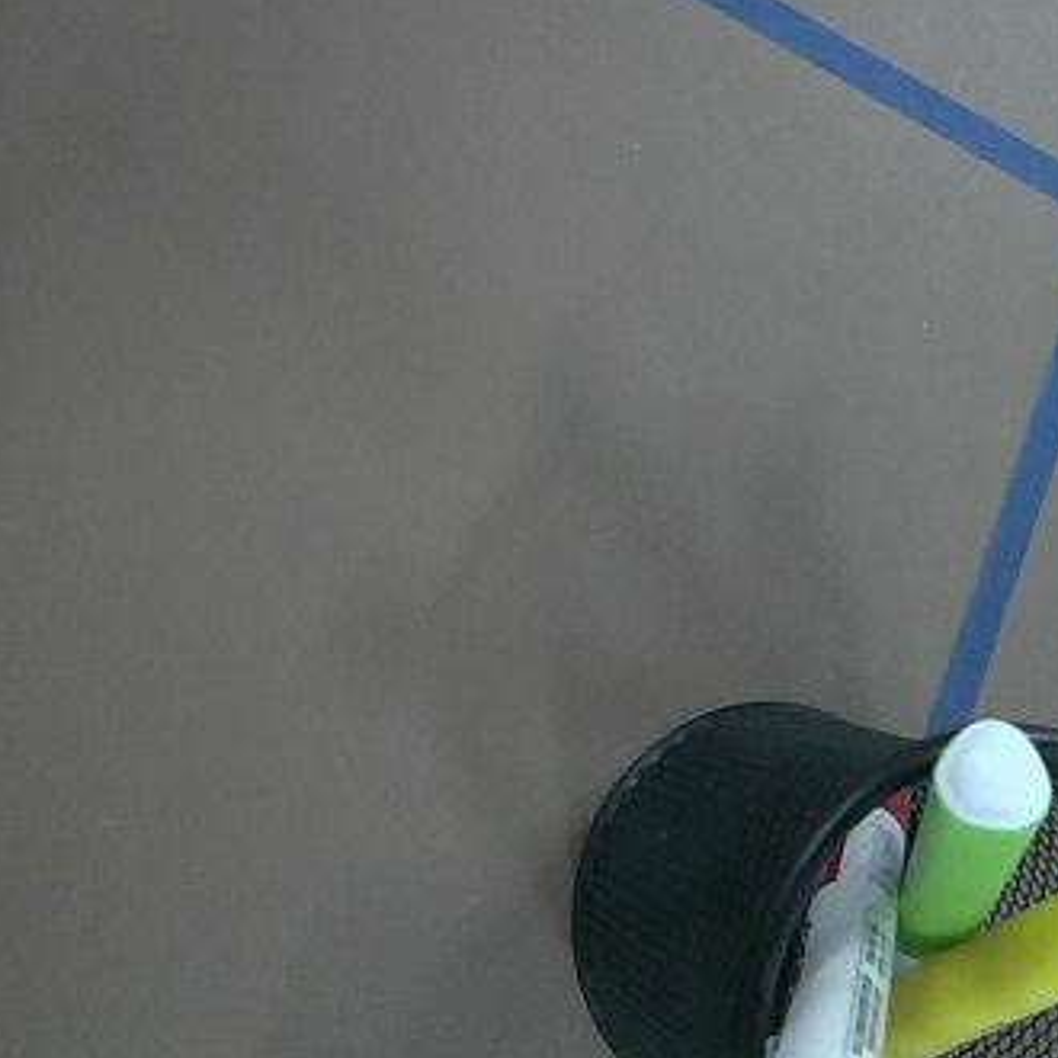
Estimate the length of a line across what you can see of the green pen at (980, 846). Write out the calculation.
Physical span ≈ 1.6 cm
Opposite edges: (921, 827), (1021, 860)
Span in pixels = √((1021 − 921)² + (860 − 827)²) = 105 px
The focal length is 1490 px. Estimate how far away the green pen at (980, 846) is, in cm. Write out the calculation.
Depth = focal length × physical span / span in pixels = 1490 × 1.6 / 105 = 22.7 cm
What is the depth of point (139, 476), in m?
0.281
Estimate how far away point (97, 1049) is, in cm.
26.5
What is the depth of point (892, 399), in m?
0.340
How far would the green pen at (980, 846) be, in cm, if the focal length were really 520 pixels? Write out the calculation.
Depth = focal length × physical span / span in pixels = 520 × 1.6 / 105 = 7.9 cm
